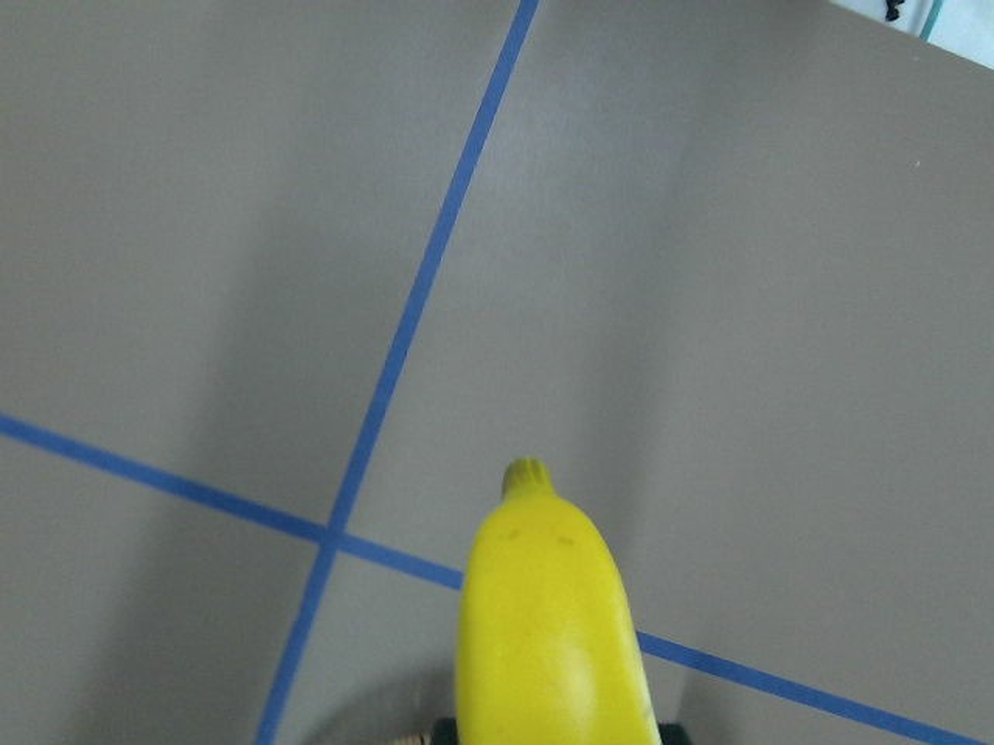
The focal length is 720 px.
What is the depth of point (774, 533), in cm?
43.7
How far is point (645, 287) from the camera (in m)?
0.46
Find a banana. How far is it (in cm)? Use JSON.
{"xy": [550, 674], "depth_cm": 12.5}
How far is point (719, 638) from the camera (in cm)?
42.6
